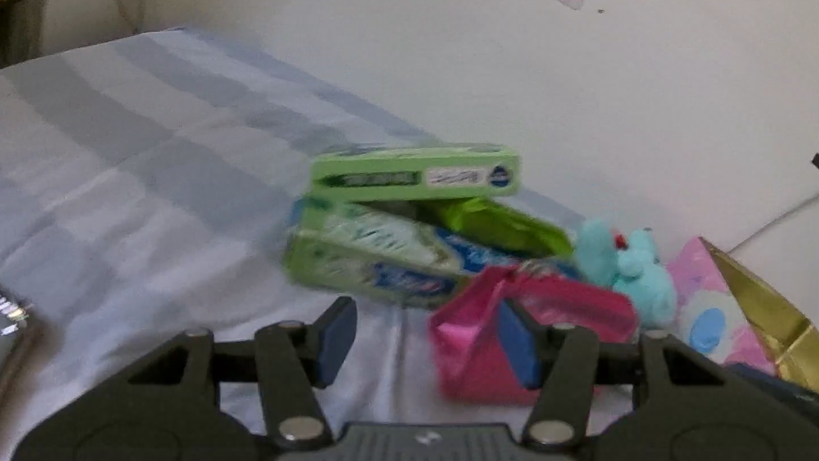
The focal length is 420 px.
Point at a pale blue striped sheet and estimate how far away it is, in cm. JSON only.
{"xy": [124, 161], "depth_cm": 23.3}
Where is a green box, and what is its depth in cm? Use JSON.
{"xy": [414, 175], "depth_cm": 23.8}
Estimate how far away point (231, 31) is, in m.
0.439
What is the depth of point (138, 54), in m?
0.349
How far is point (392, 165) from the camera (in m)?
0.236
